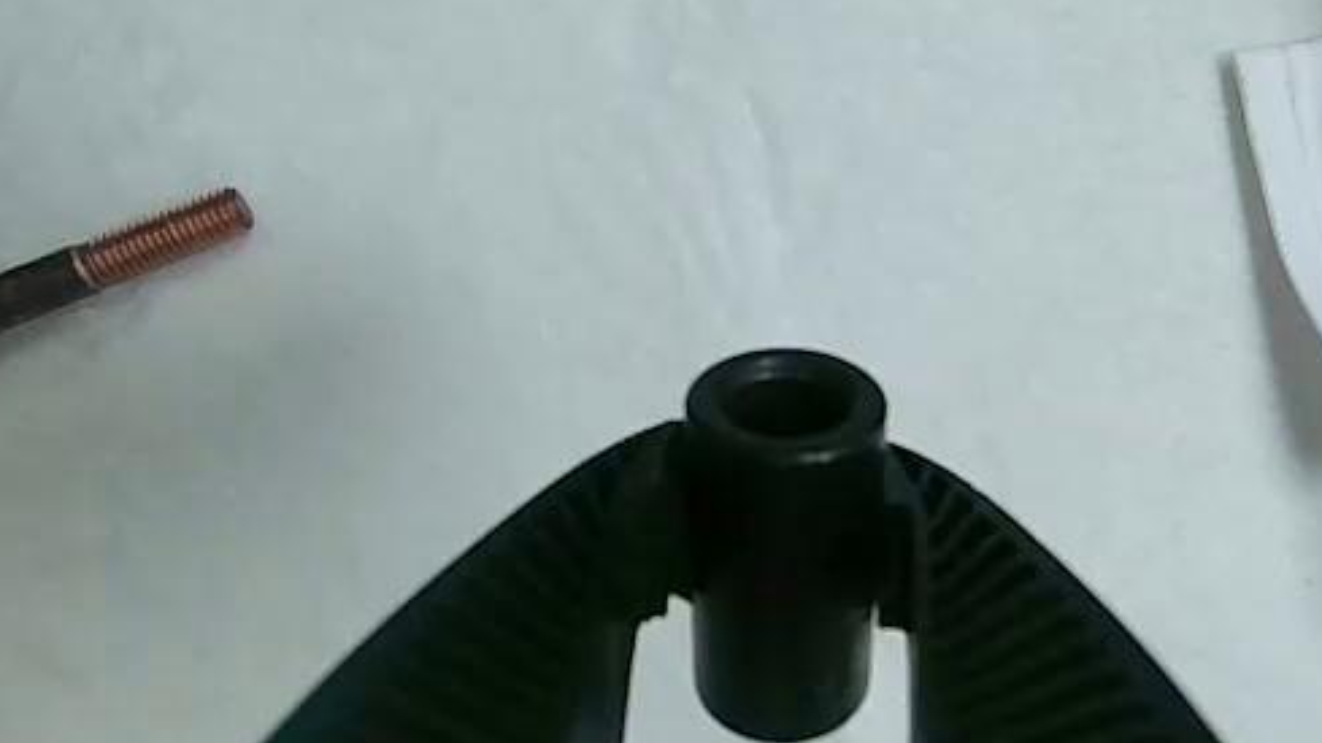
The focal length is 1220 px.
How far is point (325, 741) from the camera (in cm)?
8.6
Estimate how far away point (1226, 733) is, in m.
0.239
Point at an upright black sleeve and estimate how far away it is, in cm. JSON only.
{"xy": [788, 595], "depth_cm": 12.7}
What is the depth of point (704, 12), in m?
0.243
